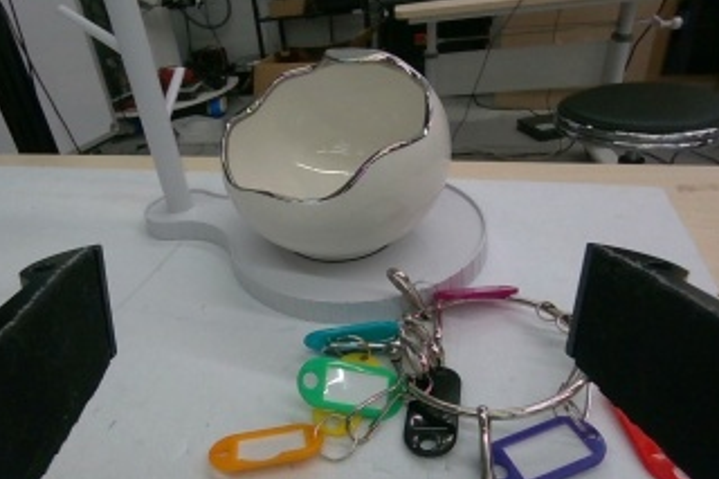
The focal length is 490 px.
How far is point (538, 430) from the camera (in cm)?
19.4
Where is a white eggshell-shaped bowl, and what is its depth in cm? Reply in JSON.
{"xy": [335, 149], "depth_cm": 33.5}
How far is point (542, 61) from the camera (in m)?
2.024
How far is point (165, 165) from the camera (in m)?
0.365
